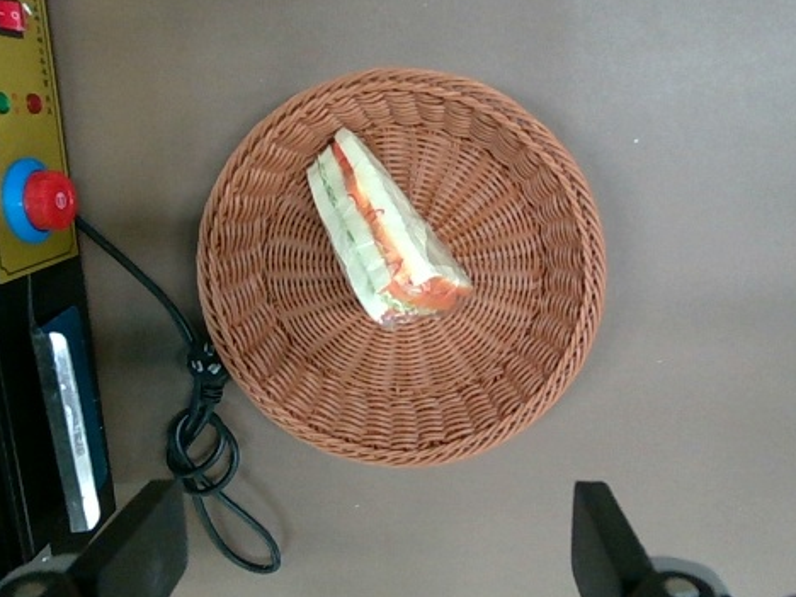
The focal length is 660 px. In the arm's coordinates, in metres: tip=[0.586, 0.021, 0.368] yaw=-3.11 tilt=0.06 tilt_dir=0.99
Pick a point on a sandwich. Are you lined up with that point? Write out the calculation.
Sandwich: pixel (380, 232)
Going straight down, the gripper lands at: (423, 285)
Error right in the image ≈ -0.028 m
Error up in the image ≈ 0.029 m
Image right, in the arm's axes = (cos(yaw), sin(yaw)) = (cos(-3.11), sin(-3.11)) = (-1.000, -0.032)
Image up, in the arm's axes = (-sin(yaw), cos(yaw)) = (0.032, -1.000)
Move = error right × image right + error up × image up = -0.028 × (-1.000, -0.032) + 0.029 × (0.032, -1.000) = (0.029, -0.028) m
Goal = tip + move = (0.586, 0.021) + (0.029, -0.028) = (0.615, -0.007) m
Distance to move = √(0.029² + (-0.028)²) = 0.040 m
Lined up (within 0.02 m)? 0.040 ≥ 0.02, so no
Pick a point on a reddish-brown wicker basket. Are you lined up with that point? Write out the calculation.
Reddish-brown wicker basket: pixel (514, 358)
Going straight down, the gripper lands at: (423, 285)
Error right in the image ≈ 0.065 m
Error up in the image ≈ -0.082 m
Image right, in the arm's axes = (cos(yaw), sin(yaw)) = (cos(-3.11), sin(-3.11)) = (-1.000, -0.032)
Image up, in the arm's axes = (-sin(yaw), cos(yaw)) = (0.032, -1.000)
Move = error right × image right + error up × image up = 0.065 × (-1.000, -0.032) + (-0.082) × (0.032, -1.000) = (-0.068, 0.080) m
Goal = tip + move = (0.586, 0.021) + (-0.068, 0.080) = (0.518, 0.101) m
Distance to move = √((-0.068)² + 0.080²) = 0.105 m
Lined up (within 0.02 m)? 0.105 ≥ 0.02, so no
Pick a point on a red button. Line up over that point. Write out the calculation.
Red button: pixel (43, 201)
Going straight down, the gripper lands at: (423, 285)
Error right in the image ≈ -0.254 m
Error up in the image ≈ 0.048 m
Image right, in the arm's axes = (cos(yaw), sin(yaw)) = (cos(-3.11), sin(-3.11)) = (-1.000, -0.032)
Image up, in the arm's axes = (-sin(yaw), cos(yaw)) = (0.032, -1.000)
Move = error right × image right + error up × image up = -0.254 × (-1.000, -0.032) + 0.048 × (0.032, -1.000) = (0.256, -0.040) m
Goal = tip + move = (0.586, 0.021) + (0.256, -0.040) = (0.842, -0.019) m
Distance to move = √(0.256² + (-0.040)²) = 0.259 m
Already lined up (within 0.02 m)? 0.259 ≥ 0.02, so no
